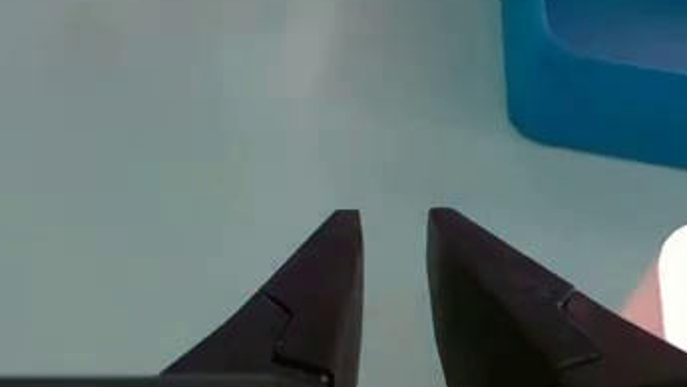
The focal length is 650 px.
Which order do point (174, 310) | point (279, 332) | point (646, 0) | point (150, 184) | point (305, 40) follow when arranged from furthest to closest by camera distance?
point (646, 0)
point (305, 40)
point (150, 184)
point (174, 310)
point (279, 332)

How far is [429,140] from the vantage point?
311 millimetres

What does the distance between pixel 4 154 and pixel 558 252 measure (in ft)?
0.80

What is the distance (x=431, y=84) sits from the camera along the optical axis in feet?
1.09

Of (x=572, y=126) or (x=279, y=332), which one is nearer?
(x=279, y=332)

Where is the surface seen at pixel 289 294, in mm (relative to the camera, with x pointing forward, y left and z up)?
(75, 6, -11)

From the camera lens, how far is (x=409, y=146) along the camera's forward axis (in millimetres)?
307

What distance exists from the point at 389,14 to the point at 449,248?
288mm

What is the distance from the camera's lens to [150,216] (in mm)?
269

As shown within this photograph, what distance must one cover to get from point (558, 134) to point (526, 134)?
0.050 ft

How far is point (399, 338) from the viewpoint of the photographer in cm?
25.4

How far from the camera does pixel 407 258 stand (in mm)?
274

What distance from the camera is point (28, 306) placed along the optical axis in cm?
24.2

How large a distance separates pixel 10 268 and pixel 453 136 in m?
0.20

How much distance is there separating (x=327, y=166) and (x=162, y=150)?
2.91 inches

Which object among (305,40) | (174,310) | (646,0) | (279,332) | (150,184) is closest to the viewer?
(279,332)

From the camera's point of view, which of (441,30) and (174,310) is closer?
(174,310)

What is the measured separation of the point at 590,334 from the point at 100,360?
0.677 feet

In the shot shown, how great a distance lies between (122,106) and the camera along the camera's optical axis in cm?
29.8

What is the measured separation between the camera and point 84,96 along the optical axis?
29.8cm

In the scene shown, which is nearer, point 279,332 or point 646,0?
point 279,332

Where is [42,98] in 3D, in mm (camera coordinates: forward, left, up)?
(294, 138, 44)

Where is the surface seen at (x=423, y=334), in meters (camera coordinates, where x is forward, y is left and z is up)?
(0.257, -0.031, -0.054)
